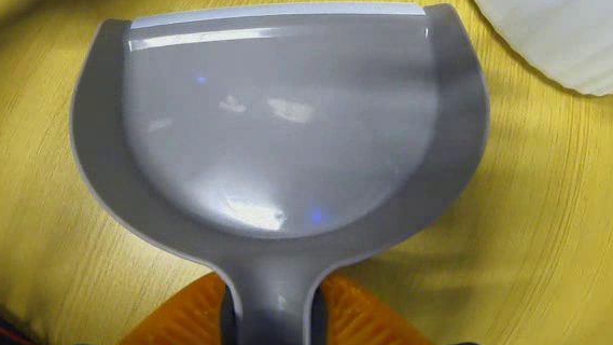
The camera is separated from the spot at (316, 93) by 176 millimetres.
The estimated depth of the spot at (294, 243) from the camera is 159 millimetres.
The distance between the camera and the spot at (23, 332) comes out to 169 millimetres.
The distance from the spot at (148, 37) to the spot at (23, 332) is 268 millimetres.
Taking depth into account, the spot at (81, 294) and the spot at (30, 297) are 55 millimetres apart.
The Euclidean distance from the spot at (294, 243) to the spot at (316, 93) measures 87 millimetres.
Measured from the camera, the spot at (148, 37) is 172 millimetres away.
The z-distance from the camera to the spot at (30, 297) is 172 millimetres.
